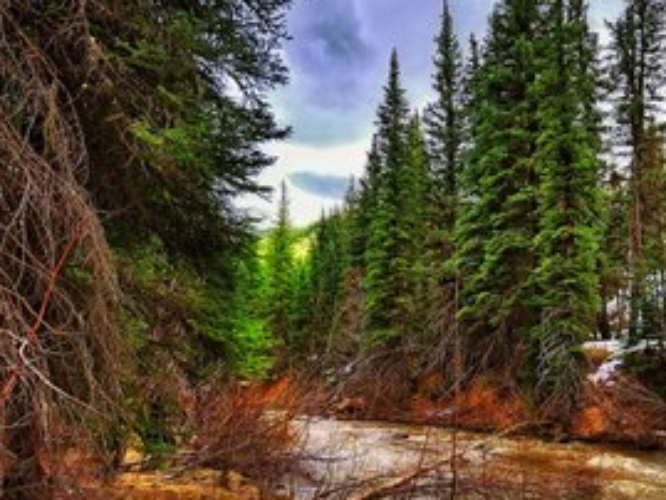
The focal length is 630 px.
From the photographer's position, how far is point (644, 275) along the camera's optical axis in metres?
21.9

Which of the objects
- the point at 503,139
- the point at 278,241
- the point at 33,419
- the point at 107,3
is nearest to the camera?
the point at 33,419

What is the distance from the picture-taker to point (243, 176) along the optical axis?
12678 millimetres

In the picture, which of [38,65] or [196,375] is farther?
[196,375]

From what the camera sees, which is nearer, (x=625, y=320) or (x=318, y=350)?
(x=318, y=350)

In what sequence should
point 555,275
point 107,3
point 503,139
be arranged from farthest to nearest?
point 503,139 > point 555,275 > point 107,3

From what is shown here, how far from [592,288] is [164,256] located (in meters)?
12.8

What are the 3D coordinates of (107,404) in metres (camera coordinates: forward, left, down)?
(5.72, 1.91, 1.39)

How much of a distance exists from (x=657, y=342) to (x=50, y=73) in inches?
701

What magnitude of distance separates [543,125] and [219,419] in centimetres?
1523

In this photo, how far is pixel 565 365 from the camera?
655 inches

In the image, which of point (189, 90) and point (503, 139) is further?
point (503, 139)

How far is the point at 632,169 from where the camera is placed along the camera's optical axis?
88.9ft

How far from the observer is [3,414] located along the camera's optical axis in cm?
516

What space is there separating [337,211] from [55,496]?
187 ft

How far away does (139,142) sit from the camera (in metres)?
6.80

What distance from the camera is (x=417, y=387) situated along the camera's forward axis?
75.3 ft

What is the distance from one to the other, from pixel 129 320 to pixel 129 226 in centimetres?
111

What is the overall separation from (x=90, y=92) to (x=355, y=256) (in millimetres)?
29860

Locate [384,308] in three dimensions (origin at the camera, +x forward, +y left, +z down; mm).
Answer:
(28390, -2484, 2735)

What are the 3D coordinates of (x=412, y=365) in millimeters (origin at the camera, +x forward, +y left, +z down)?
(20744, -2737, 3930)

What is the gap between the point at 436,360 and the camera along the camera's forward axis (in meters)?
20.8

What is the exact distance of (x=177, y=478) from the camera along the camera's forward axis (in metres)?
10.3
